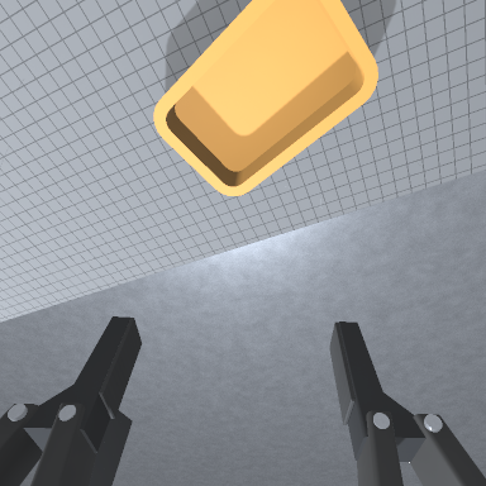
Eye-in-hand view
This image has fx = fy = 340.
[request] If I wanted my jaws lined up with the tray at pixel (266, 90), how far would I slide sideways?
[reply] Close to 1.2 centimeters right.
[request] The spot at pixel (12, 227), left or right of the fingertips, and how much?
[reply] Close to 18.4 centimeters left.
[request] Need the left-right offset of the spot at pixel (120, 3) wrt the fingertips.
[reply] That's 6.3 centimeters left.
[request] Euclidean distance, fingertips → the spot at pixel (428, 29)?
[reply] 18.1 centimeters in a straight line.
[request] Find the distance between the tray and the camera.
[reply] I'd estimate 19.3 centimeters.
[request] I want to know how far the spot at pixel (12, 227) is from the camera.
[reply] Roughly 26.1 centimeters.
